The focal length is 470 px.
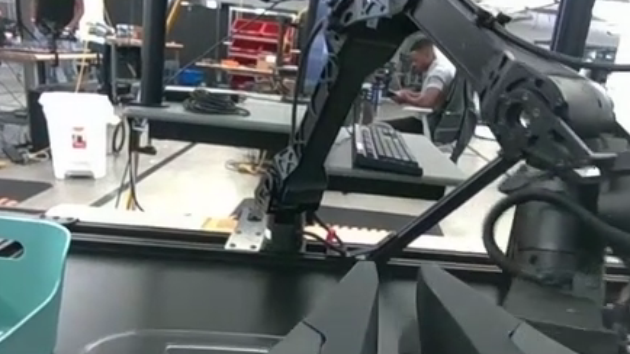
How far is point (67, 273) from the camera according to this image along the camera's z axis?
0.619 m

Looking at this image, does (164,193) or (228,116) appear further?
(164,193)

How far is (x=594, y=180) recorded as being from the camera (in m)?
0.269

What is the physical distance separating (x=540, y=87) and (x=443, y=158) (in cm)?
96.7

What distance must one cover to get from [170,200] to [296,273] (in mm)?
2800

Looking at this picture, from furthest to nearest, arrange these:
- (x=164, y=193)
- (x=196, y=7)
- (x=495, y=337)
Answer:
(x=196, y=7) → (x=164, y=193) → (x=495, y=337)

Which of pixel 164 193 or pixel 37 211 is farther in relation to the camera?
pixel 164 193

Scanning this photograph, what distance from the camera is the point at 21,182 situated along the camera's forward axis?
3.408 m

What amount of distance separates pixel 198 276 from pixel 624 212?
52.0cm

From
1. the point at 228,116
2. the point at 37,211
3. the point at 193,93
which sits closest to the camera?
the point at 228,116

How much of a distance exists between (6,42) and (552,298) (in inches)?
199.04

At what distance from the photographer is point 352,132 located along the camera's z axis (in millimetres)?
1323

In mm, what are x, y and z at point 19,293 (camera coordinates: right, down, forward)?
(-293, 117, 487)

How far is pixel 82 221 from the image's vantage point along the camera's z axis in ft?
2.472

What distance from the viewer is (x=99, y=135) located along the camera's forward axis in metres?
3.600

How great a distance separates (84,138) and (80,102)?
263 mm

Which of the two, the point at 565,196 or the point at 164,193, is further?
the point at 164,193

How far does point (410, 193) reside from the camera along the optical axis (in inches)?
41.03

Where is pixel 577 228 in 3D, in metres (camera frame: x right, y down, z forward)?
(0.162, 0.032, 0.276)

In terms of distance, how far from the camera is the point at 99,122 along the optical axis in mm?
3573

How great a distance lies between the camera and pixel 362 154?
105.6cm

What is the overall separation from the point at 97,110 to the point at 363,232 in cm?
325.3

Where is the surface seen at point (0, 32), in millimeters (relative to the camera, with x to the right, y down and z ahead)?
(-2577, -1184, 4147)
